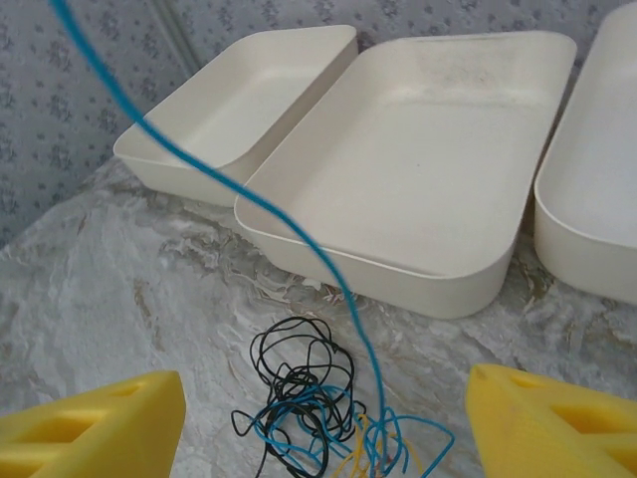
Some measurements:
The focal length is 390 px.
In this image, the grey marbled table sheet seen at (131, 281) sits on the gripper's left.
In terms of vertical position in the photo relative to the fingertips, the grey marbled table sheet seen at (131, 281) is further up.
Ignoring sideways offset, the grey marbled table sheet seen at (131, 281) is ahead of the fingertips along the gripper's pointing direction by 331 mm.
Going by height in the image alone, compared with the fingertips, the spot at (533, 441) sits lower.
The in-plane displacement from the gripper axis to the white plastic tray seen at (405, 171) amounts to 100 mm to the right and 49 mm down.
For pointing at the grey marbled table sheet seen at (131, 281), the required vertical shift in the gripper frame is down.
